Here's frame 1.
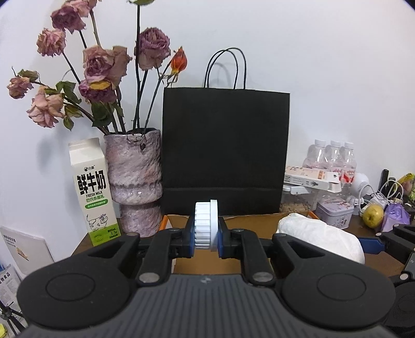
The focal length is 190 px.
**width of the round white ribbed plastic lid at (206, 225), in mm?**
Approx. 16mm

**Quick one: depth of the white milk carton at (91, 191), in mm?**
Approx. 328mm

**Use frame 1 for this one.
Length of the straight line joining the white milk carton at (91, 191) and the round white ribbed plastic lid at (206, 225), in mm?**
Approx. 304mm

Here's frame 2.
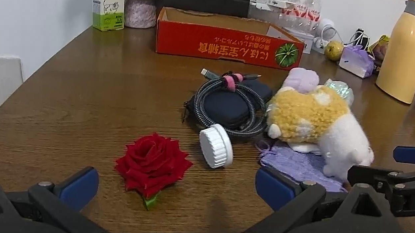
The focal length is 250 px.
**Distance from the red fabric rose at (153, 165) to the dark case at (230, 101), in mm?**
Approx. 145mm

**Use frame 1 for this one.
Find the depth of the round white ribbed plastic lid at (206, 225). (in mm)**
Approx. 123mm

